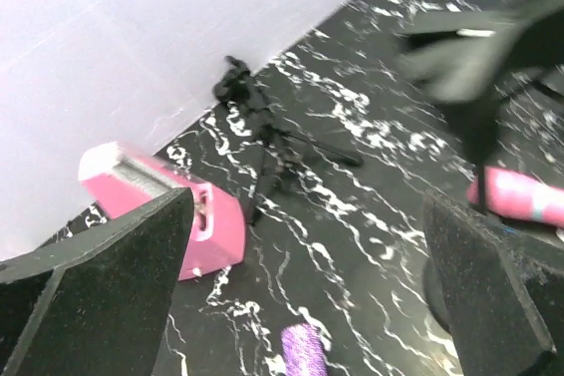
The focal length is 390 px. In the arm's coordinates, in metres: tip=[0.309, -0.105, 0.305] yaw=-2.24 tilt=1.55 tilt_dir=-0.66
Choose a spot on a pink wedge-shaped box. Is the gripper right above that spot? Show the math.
Pink wedge-shaped box: pixel (121, 177)
Spot straight below the gripper: (406, 352)
Gap right in the image ≈ -0.225 m
Gap up in the image ≈ 0.129 m
Image right, in the arm's axes = (cos(yaw), sin(yaw)) = (cos(-2.24), sin(-2.24)) = (-0.620, -0.784)
Image up, in the arm's axes = (-sin(yaw), cos(yaw)) = (0.784, -0.620)
Move = gap right × image right + gap up × image up = -0.225 × (-0.620, -0.784) + 0.129 × (0.784, -0.620) = (0.241, 0.096) m
Goal = tip + move = (0.309, -0.105) + (0.241, 0.096) = (0.550, -0.009) m
Distance to move = √(0.241² + 0.096²) = 0.259 m
Lined up (within 0.02 m)? 0.259 ≥ 0.02, so no
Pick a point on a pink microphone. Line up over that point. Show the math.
Pink microphone: pixel (516, 196)
Spot straight below the gripper: (406, 352)
Gap right in the image ≈ 0.129 m
Gap up in the image ≈ 0.121 m
Image right, in the arm's axes = (cos(yaw), sin(yaw)) = (cos(-2.24), sin(-2.24)) = (-0.620, -0.784)
Image up, in the arm's axes = (-sin(yaw), cos(yaw)) = (0.784, -0.620)
Move = gap right × image right + gap up × image up = 0.129 × (-0.620, -0.784) + 0.121 × (0.784, -0.620) = (0.015, -0.176) m
Goal = tip + move = (0.309, -0.105) + (0.015, -0.176) = (0.324, -0.281) m
Distance to move = √(0.015² + (-0.176)²) = 0.177 m
Lined up before moving (within 0.02 m)? 0.177 ≥ 0.02, so no
